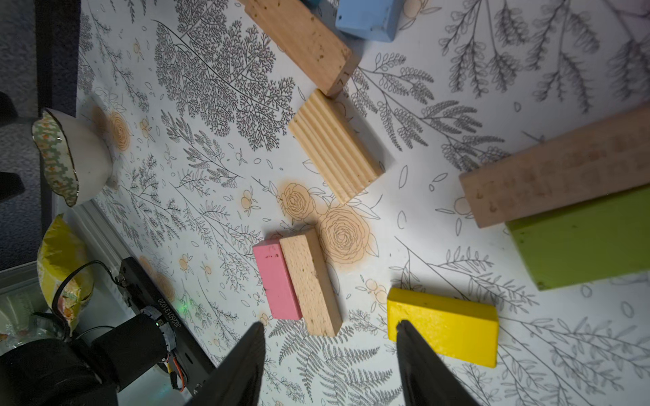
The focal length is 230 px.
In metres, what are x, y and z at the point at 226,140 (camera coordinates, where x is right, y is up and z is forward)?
(-0.085, 0.050, 0.191)

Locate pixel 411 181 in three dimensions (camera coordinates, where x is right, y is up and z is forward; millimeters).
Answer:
(49, 13, 135)

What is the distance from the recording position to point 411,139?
0.426 ft

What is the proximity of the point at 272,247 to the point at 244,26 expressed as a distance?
151 mm

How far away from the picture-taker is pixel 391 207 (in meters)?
0.14

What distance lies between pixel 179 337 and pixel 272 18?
1.107ft

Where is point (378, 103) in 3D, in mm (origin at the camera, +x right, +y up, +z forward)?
(30, 55, 133)

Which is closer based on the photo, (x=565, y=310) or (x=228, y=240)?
(x=565, y=310)

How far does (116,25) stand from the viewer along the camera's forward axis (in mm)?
222

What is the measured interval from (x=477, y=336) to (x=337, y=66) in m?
0.16

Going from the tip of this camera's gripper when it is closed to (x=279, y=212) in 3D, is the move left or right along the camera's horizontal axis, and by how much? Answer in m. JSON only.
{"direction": "left", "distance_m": 0.040}

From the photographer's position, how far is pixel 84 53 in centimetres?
25.6

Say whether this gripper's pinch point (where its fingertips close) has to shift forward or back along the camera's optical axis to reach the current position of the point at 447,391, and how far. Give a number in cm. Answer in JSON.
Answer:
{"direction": "back", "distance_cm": 3.3}

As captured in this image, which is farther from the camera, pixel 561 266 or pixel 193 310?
pixel 193 310

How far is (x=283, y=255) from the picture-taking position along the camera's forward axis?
0.566 feet

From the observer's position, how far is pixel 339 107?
0.14 m

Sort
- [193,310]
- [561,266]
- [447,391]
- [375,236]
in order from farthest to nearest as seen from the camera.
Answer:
[193,310]
[375,236]
[561,266]
[447,391]

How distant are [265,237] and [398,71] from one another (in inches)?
5.93

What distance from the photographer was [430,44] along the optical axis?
0.12 m

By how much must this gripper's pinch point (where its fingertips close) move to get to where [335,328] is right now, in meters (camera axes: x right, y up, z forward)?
(0.005, -0.036, 0.075)

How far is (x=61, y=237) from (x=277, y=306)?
0.40 meters

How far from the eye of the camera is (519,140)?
0.359ft

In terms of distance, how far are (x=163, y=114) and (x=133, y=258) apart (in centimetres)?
20.9

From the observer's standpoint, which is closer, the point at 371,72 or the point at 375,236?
the point at 371,72

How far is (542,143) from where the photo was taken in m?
0.10

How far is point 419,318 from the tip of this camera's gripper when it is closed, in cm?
6.8

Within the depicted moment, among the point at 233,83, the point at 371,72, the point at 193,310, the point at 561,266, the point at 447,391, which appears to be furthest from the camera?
the point at 193,310
